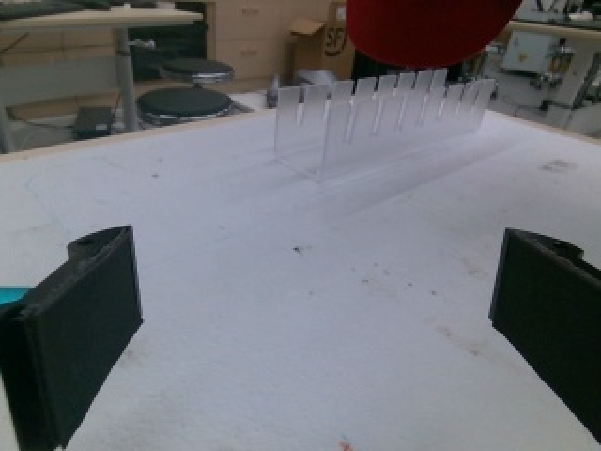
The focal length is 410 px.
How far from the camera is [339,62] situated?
2.99 m

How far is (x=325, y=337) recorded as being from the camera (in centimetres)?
21.1

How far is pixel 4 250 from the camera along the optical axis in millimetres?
240

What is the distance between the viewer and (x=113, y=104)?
2.21 metres

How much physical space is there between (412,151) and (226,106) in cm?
98.1

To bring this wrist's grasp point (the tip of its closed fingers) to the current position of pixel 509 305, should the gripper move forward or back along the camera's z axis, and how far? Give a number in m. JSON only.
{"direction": "back", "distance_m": 0.018}

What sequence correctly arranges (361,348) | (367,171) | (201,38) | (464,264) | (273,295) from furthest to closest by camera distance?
(201,38) → (367,171) → (464,264) → (273,295) → (361,348)

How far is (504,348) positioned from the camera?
219 millimetres

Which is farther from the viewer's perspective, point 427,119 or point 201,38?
point 201,38

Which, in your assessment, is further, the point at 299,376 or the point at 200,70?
the point at 200,70

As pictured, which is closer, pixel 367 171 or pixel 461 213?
pixel 461 213

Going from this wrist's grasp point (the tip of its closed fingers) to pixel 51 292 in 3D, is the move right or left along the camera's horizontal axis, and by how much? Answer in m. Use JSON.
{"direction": "left", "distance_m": 0.042}

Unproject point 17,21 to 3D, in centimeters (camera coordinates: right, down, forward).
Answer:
(-81.5, -58.9, 111.6)

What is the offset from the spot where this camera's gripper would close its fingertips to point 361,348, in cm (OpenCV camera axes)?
(2.8, 5.4, 9.3)

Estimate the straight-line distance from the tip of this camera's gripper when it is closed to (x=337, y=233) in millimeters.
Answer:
186

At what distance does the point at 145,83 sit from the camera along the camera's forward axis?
2.45m

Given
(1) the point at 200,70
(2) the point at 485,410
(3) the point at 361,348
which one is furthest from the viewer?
(1) the point at 200,70

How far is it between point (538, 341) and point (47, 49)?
2457mm

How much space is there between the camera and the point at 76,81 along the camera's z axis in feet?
5.60

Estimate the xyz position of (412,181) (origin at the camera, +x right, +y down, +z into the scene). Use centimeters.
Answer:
(10.4, -4.1, 39.0)

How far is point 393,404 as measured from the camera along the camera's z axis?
0.18 m

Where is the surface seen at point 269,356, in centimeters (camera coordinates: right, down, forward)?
(-1.5, 6.3, 19.6)

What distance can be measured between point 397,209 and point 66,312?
0.30 metres

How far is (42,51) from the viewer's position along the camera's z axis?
6.372 ft

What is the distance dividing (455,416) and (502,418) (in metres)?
0.02

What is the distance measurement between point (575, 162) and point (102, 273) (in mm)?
542

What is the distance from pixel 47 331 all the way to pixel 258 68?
3.17 metres
